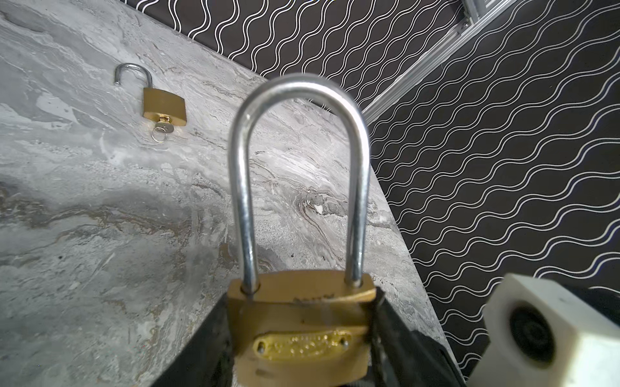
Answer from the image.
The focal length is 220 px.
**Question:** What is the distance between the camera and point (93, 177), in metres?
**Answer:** ~0.211 m

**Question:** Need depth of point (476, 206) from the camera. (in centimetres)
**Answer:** ~50.9 cm

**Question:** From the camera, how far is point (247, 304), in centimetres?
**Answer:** ~7.6 cm

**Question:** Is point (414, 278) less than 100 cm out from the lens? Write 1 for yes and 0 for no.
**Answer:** 1

